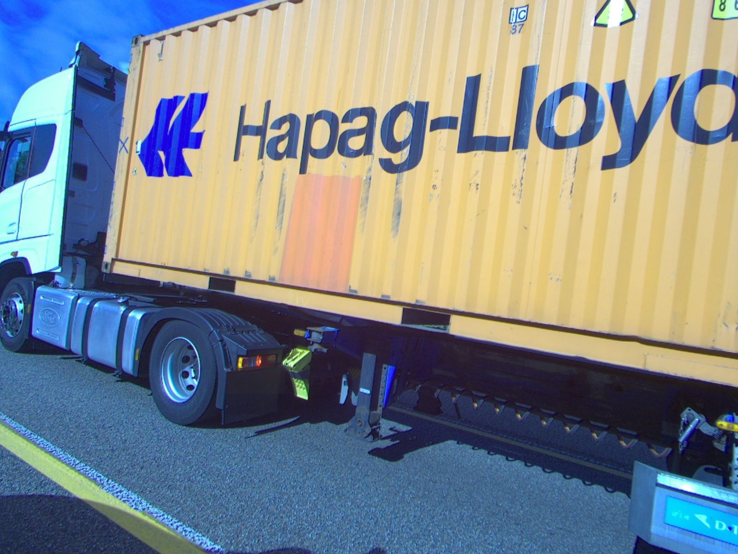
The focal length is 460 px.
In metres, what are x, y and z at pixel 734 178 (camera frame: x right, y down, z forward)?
(1.82, -0.47, 2.21)

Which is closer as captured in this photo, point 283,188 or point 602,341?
point 602,341

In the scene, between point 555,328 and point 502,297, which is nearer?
point 555,328

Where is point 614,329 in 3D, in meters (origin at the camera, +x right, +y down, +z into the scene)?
(1.34, 0.27, 2.42)

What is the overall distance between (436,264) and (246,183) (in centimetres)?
199

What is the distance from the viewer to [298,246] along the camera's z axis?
3.72 meters

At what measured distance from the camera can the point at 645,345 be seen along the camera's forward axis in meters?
2.36

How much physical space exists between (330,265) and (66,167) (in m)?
4.30

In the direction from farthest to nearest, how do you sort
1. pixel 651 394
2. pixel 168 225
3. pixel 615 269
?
pixel 168 225, pixel 651 394, pixel 615 269

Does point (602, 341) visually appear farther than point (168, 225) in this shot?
No

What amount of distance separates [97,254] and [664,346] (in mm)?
6581

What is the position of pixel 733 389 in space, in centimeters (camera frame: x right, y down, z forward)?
(180, 53, 217)

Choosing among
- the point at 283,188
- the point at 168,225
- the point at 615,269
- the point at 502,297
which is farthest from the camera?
the point at 168,225

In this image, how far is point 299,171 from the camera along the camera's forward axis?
12.3 ft

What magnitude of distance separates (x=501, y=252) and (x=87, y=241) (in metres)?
5.67

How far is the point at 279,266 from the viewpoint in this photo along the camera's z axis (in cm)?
377

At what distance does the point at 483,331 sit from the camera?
9.34ft

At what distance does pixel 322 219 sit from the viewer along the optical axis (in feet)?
11.8

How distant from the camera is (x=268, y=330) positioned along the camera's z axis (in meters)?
4.57

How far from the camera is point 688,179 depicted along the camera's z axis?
2290mm

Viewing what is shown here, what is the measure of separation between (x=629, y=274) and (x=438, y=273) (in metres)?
1.12

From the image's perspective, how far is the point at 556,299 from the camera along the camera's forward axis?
2.62m

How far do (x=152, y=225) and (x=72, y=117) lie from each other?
224 centimetres
